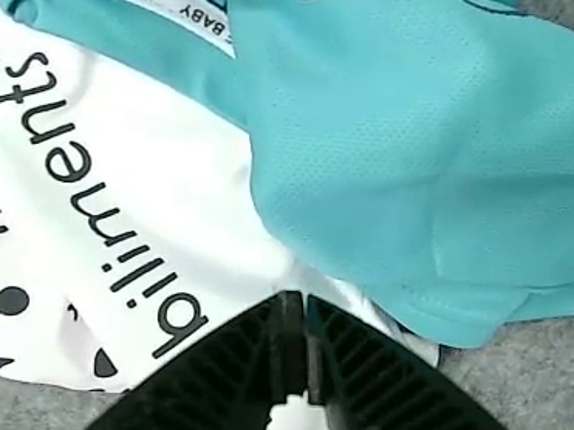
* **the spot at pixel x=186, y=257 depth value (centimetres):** 21.4
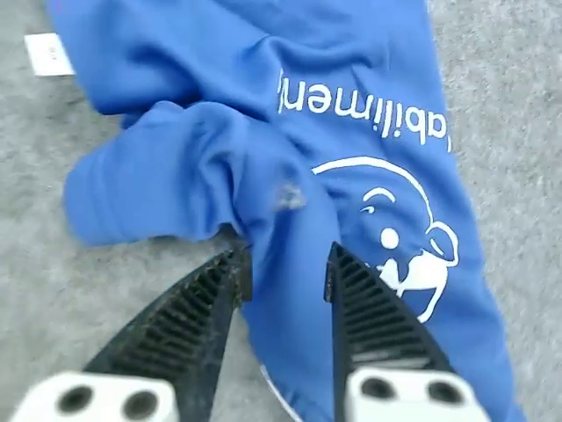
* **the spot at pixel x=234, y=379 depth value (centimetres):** 23.0
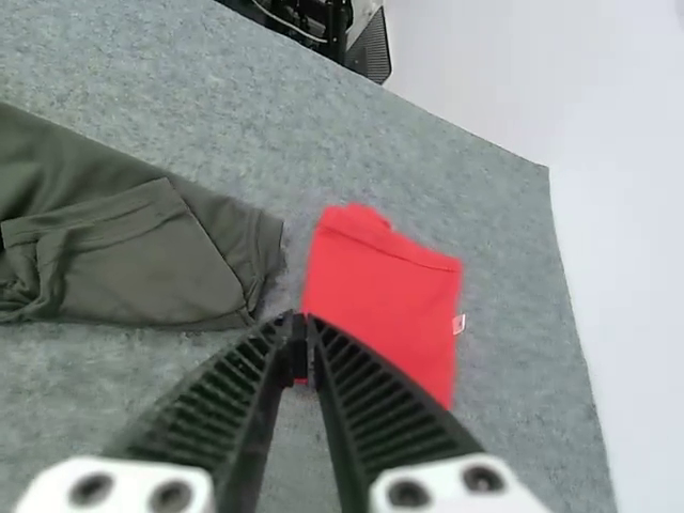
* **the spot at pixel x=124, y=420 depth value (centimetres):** 30.3
